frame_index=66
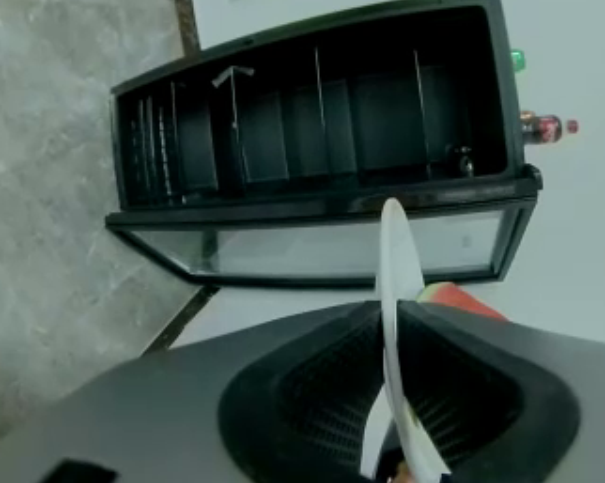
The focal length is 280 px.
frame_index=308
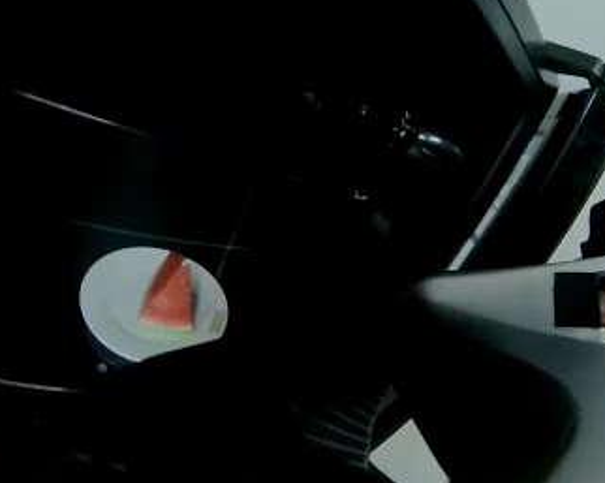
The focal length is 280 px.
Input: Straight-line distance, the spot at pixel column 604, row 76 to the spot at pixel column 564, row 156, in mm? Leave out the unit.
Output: 67
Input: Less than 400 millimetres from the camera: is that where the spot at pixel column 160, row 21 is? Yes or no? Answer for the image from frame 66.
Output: no
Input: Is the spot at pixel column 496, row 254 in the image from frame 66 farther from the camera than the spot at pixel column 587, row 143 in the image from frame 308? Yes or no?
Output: yes
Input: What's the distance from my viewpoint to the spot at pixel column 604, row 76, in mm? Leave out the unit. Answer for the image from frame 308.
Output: 95
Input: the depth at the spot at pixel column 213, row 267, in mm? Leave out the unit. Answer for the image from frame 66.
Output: 981
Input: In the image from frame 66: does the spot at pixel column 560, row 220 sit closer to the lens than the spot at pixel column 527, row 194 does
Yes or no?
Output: no
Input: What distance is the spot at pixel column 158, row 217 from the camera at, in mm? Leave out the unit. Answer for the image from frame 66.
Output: 691
